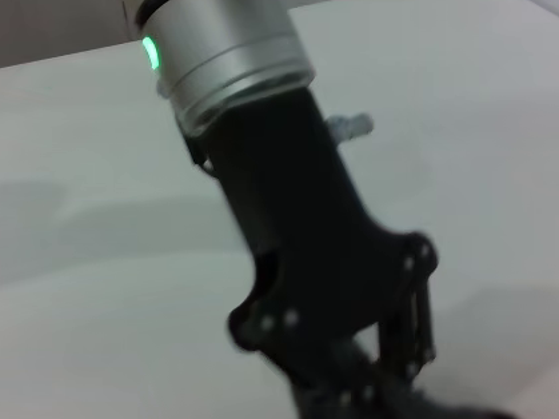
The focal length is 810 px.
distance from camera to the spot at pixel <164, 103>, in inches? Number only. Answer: 25.1
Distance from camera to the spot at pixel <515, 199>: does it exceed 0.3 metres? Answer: yes
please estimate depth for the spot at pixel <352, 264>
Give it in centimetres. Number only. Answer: 27.7
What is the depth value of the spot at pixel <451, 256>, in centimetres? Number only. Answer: 45.8
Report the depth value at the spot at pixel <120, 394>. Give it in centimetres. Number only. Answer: 38.8
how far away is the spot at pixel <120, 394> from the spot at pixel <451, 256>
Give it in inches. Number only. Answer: 7.8
